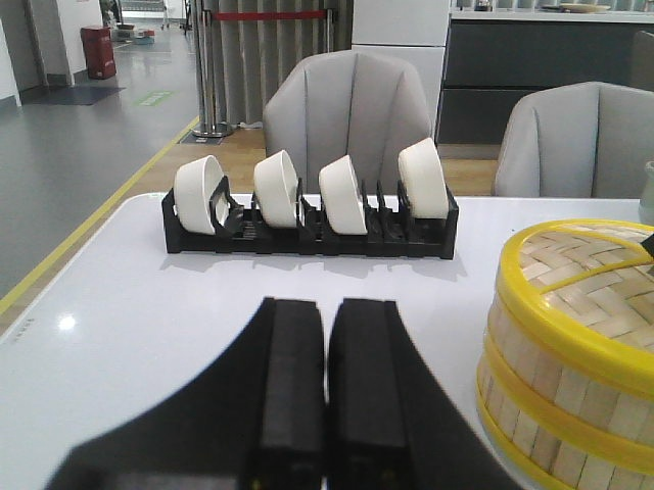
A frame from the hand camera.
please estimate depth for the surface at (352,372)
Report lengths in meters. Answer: ~0.094 m
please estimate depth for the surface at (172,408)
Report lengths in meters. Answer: ~0.079 m
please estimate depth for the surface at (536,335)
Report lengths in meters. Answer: ~0.361 m
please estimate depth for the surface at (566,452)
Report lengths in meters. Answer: ~0.367 m
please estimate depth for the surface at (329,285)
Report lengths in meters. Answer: ~0.648 m
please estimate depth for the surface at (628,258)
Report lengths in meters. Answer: ~0.392 m
